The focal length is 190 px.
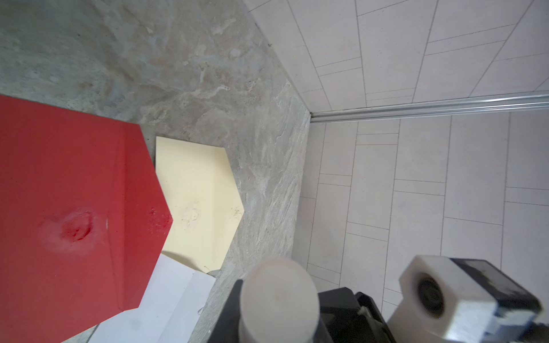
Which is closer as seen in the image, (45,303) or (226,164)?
(45,303)

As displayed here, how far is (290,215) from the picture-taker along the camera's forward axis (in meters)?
0.677

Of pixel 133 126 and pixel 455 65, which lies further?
pixel 455 65

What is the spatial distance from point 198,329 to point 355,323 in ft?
1.053

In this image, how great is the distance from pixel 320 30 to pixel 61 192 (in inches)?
21.11

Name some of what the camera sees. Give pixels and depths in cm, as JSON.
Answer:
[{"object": "cream envelope", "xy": [196, 193], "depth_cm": 32.3}]

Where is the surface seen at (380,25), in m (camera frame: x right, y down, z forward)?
(0.245, -0.313, 0.408)

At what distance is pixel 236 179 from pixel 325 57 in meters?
0.401

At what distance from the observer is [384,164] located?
26.45 inches

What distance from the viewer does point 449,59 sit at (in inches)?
17.85

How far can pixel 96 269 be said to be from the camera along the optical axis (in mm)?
216

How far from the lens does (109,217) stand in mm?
224

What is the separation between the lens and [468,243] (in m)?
0.541

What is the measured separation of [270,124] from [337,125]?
1.279 feet

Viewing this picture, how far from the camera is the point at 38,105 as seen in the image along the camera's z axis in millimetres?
172

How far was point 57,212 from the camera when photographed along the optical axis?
7.32 inches

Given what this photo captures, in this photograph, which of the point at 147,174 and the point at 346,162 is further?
the point at 346,162

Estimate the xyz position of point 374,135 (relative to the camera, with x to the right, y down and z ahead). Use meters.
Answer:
(0.402, -0.164, 0.701)
